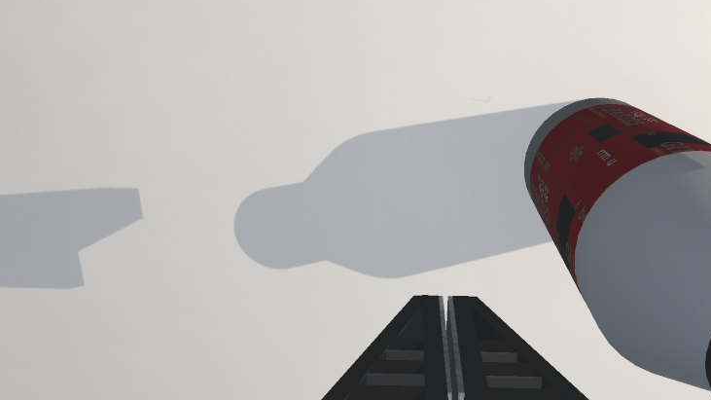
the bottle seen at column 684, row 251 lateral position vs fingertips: right by 0.051 m
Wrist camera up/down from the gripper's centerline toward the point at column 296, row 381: down
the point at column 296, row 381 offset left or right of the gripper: left by 0.062 m
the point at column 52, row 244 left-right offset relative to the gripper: left by 0.169 m
